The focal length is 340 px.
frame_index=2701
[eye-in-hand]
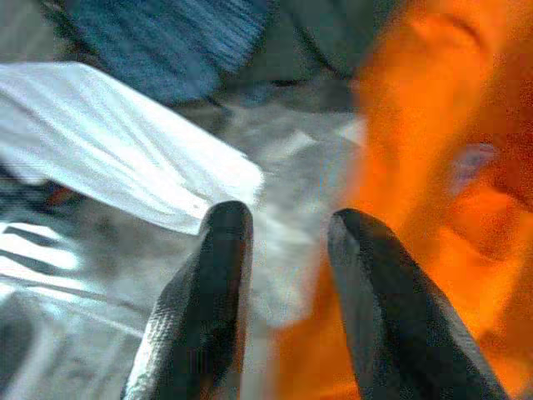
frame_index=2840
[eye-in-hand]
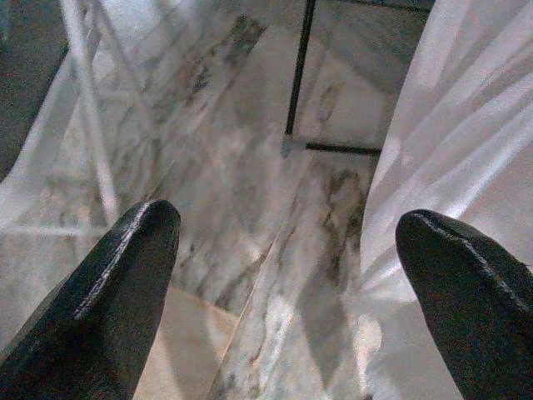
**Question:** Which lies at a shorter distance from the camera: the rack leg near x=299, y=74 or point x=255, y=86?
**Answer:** rack leg near x=299, y=74

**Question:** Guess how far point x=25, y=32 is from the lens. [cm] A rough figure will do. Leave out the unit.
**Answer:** 41

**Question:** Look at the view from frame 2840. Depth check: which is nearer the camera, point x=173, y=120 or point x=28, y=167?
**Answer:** point x=28, y=167

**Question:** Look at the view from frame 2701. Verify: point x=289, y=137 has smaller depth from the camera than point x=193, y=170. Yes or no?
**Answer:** No

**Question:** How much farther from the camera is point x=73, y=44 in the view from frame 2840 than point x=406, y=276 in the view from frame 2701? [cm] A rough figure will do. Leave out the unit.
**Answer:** 33

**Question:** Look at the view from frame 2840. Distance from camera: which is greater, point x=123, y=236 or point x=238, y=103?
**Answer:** point x=238, y=103

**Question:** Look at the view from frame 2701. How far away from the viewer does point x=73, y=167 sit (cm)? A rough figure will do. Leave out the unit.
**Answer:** 76

